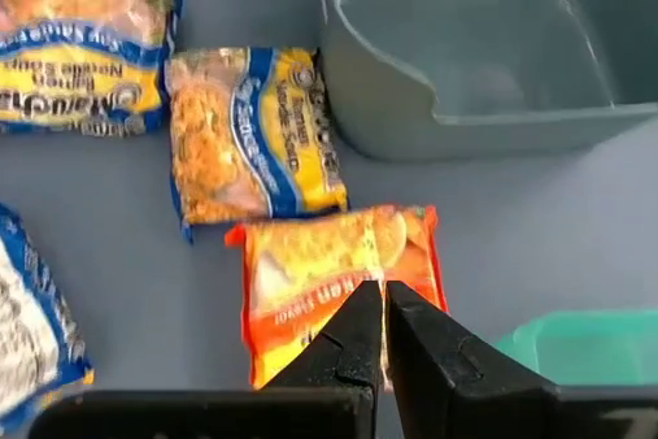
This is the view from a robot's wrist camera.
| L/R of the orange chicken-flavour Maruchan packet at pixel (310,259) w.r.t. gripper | left |
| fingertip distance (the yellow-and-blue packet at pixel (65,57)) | 26.8 cm |
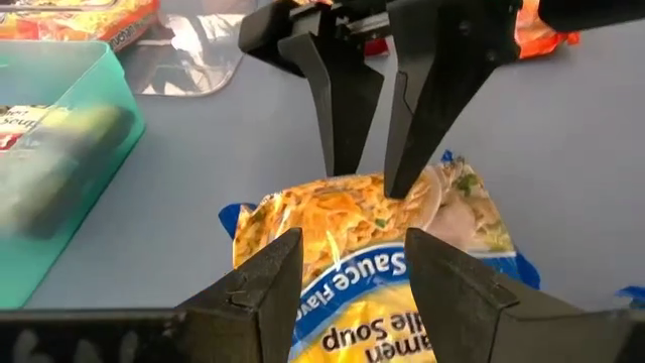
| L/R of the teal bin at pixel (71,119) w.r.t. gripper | left |
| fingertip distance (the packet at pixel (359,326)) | 3.8 cm |
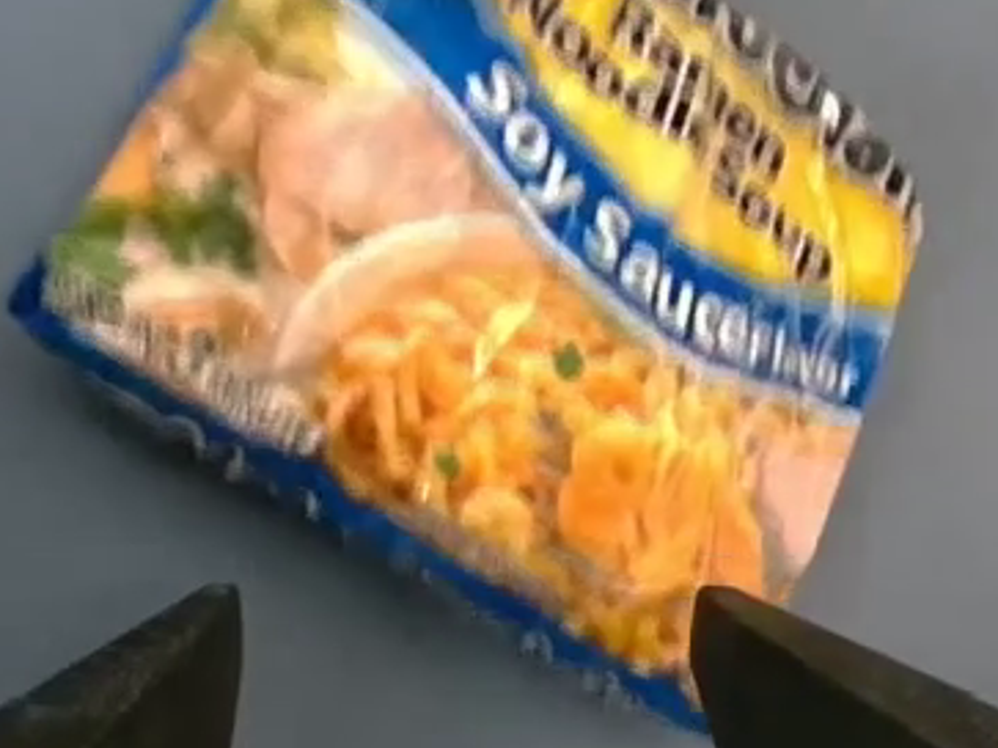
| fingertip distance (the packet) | 4.7 cm |
